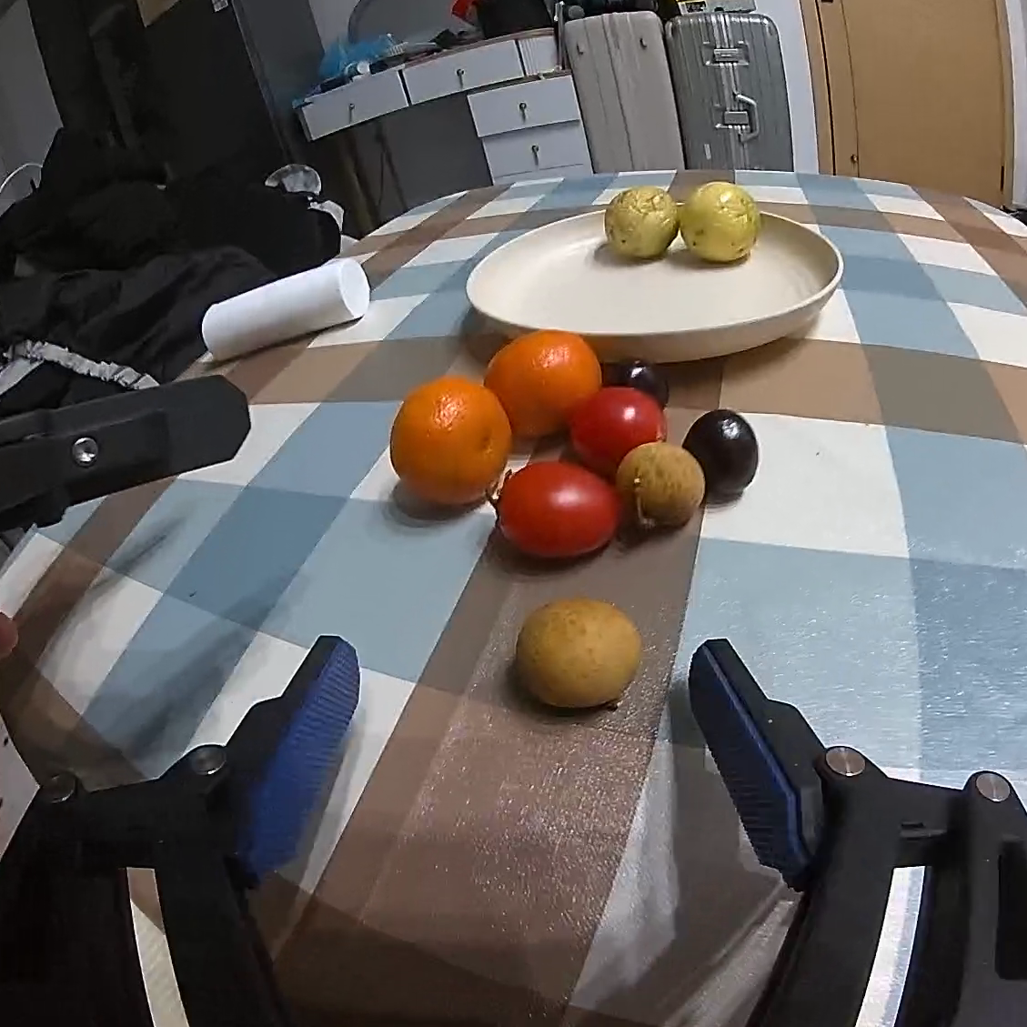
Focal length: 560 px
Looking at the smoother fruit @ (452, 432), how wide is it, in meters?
0.038m
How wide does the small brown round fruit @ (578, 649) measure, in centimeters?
My estimate is 2.8cm.
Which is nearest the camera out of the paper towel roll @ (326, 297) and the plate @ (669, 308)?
The plate is nearer the lens.
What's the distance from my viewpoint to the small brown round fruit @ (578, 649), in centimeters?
11.8cm from the camera.
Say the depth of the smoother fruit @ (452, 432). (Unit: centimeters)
Looks like 17.1cm.
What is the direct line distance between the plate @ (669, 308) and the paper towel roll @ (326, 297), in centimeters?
I'd say 21.7cm.
